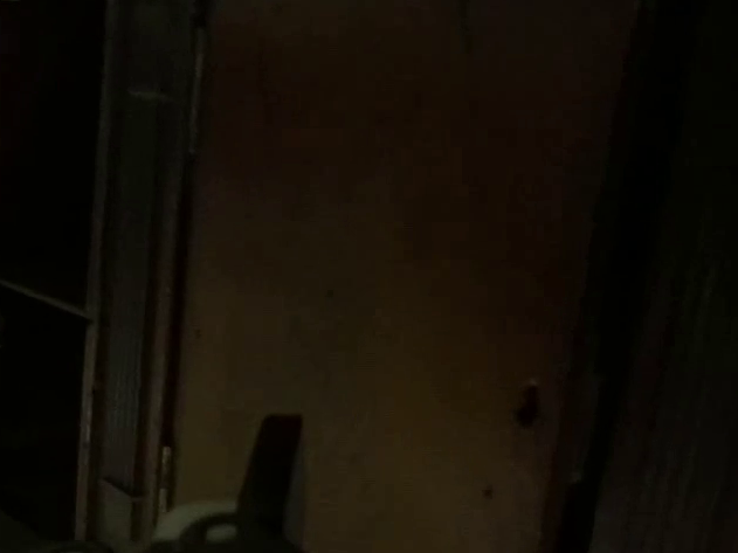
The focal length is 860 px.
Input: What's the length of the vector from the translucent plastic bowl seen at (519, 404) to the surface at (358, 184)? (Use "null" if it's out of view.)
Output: null
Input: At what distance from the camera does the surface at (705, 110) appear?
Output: 180 millimeters.
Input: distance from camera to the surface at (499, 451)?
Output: 206 millimeters.
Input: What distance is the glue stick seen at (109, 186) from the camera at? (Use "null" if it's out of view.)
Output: null
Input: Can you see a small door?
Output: Yes.
